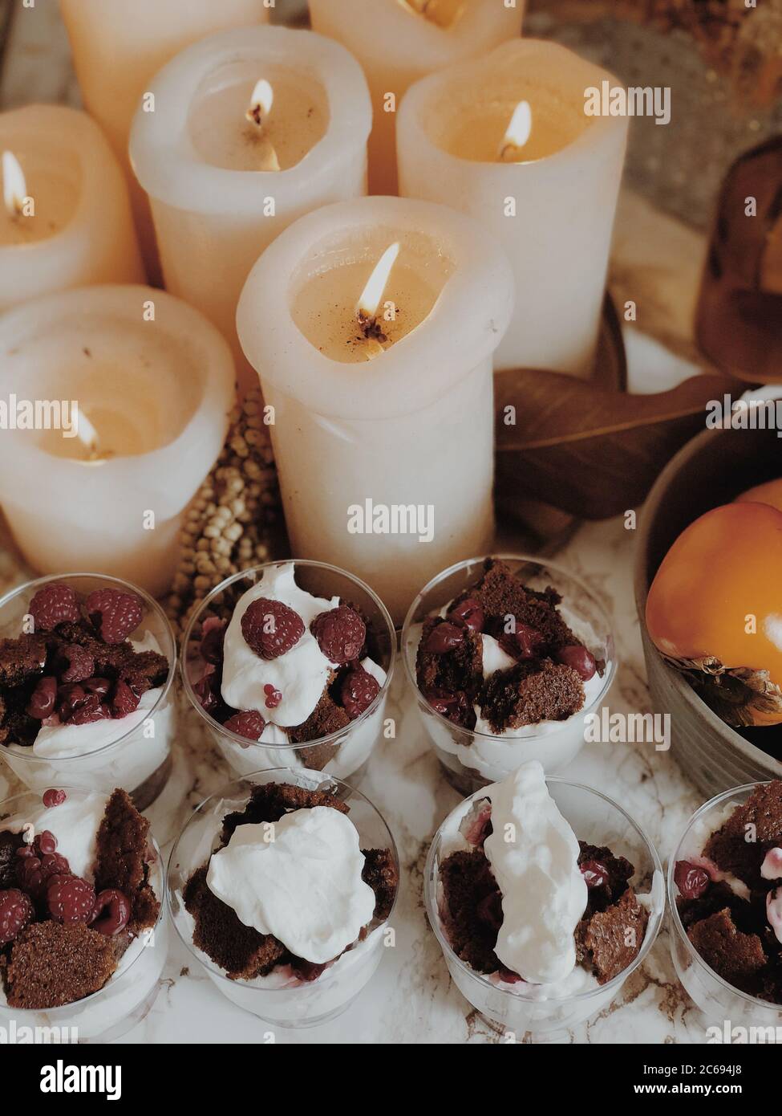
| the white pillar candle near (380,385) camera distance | 53 centimeters |
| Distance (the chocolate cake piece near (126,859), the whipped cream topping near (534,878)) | 13 centimeters |
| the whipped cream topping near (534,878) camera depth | 52 centimeters |
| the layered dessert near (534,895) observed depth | 51 centimeters |
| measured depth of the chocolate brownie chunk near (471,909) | 53 centimeters |
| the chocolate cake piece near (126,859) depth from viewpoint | 53 centimeters |
